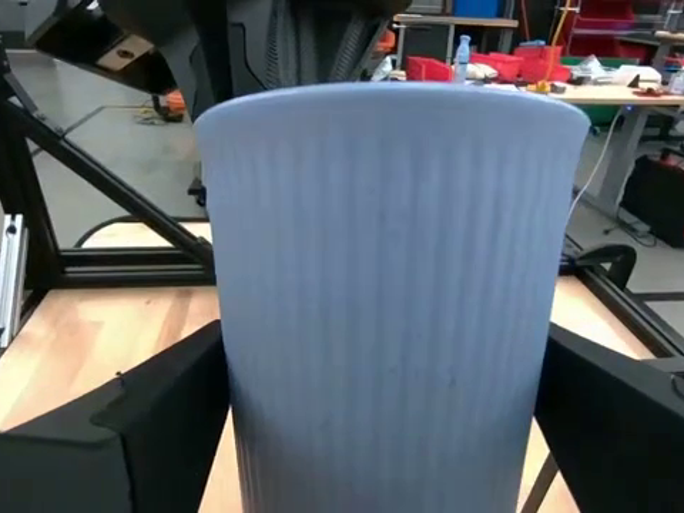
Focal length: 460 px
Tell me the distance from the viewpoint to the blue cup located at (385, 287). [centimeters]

6.7 centimeters.

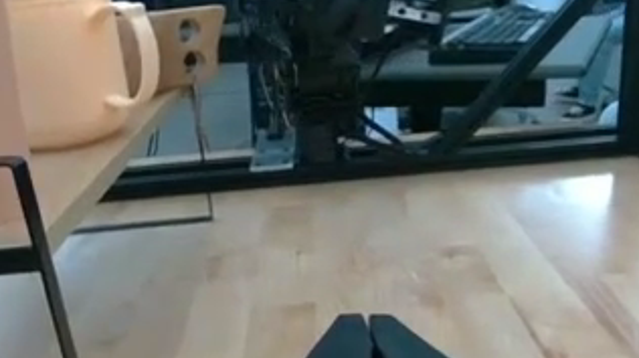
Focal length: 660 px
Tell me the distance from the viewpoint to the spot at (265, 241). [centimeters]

61.5 centimeters.

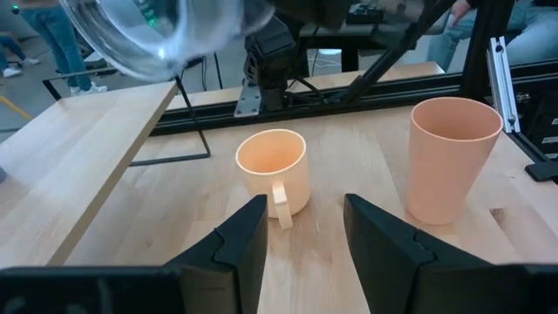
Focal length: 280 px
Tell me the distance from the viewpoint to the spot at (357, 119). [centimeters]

51.9 centimeters.

